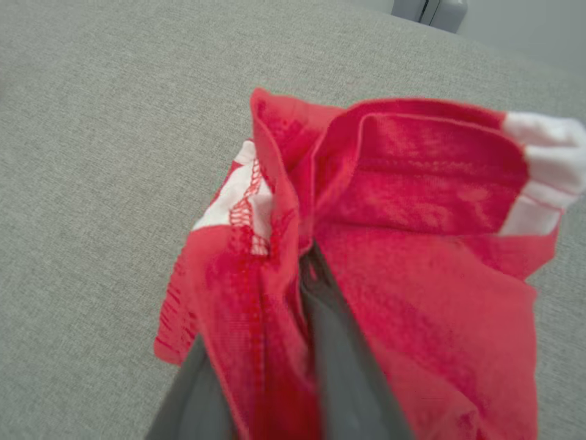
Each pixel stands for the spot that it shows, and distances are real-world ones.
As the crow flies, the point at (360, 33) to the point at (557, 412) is 0.272 metres.
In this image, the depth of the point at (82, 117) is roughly 0.204 metres.
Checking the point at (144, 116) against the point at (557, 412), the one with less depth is the point at (557, 412).
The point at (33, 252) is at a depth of 0.170 metres.
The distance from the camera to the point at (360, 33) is 0.245 metres.
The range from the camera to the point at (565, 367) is 0.154 metres.
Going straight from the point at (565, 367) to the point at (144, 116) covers 0.286 metres.
